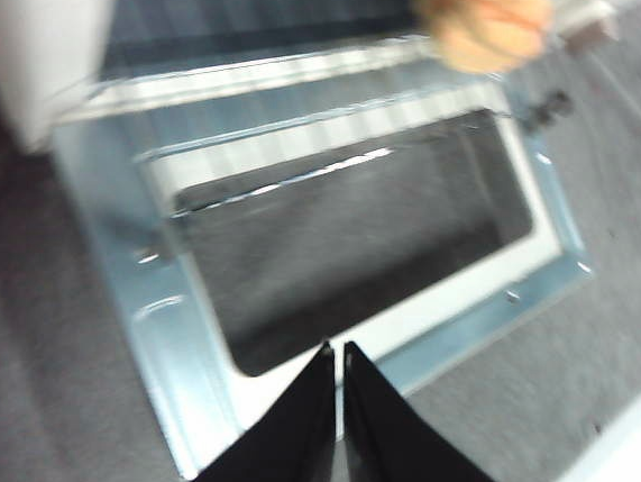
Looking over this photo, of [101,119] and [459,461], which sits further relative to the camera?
[101,119]

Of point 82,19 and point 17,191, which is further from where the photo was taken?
point 17,191

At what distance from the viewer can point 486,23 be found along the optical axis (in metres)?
0.234

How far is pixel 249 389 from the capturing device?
21.9 cm

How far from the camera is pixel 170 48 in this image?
0.849 ft

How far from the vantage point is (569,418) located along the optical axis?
0.370 metres

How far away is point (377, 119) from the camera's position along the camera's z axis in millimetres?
323

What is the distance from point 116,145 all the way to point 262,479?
0.174 meters

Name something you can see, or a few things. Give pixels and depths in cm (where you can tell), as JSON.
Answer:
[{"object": "door glass", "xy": [354, 246]}, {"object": "blurred bread", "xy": [483, 17], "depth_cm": 23.3}]

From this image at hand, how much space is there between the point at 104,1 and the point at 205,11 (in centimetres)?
16.2

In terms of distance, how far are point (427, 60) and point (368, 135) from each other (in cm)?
5.8

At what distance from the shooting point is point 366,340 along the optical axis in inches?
9.96

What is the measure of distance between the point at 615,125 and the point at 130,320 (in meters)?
0.455

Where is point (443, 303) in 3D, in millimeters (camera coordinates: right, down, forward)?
(68, 35, 280)

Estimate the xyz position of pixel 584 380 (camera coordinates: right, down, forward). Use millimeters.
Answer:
(201, 106, 385)

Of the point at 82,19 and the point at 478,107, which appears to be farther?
the point at 478,107

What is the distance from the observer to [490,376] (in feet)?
1.117

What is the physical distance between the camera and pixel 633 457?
15.66 inches
